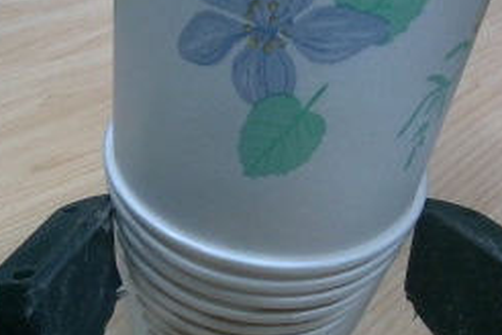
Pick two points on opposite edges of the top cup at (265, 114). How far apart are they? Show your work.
Actual size: about 4.6 cm
Edge pixels: (115, 114), (443, 114)
Apparent size = 443 - 115 = 328 px
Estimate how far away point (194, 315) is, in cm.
7.7
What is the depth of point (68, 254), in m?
0.073
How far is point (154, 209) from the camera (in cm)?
6.9
